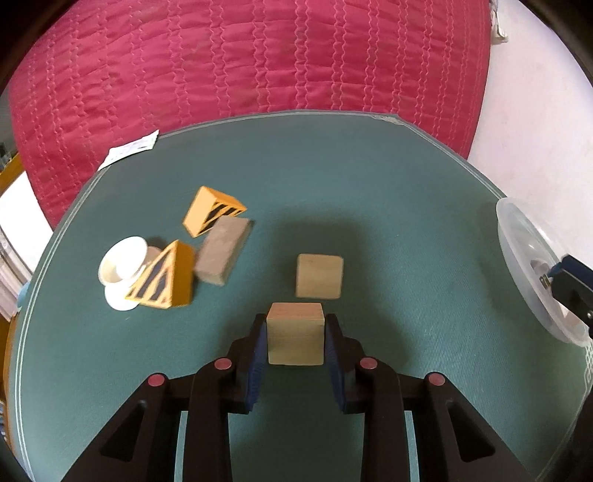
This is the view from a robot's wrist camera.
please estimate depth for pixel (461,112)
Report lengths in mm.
562 mm

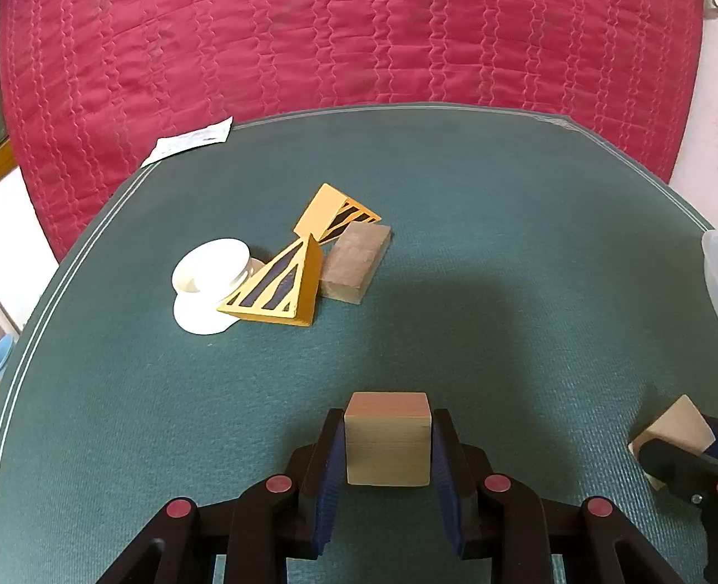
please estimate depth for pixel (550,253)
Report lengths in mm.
214 mm

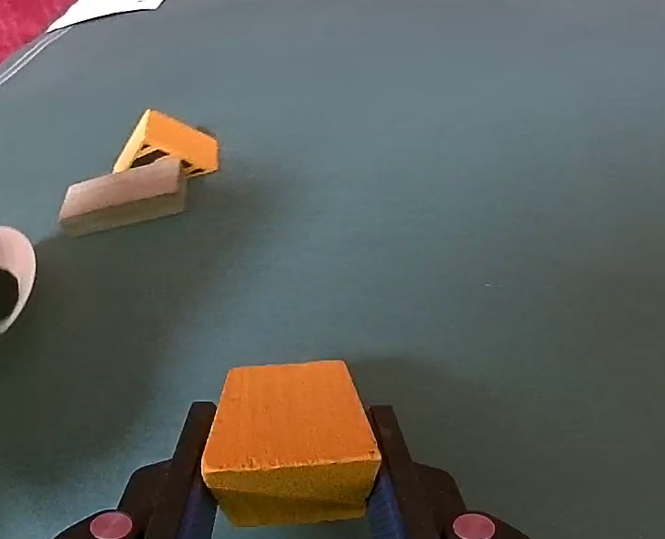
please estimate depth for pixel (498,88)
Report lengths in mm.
293 mm

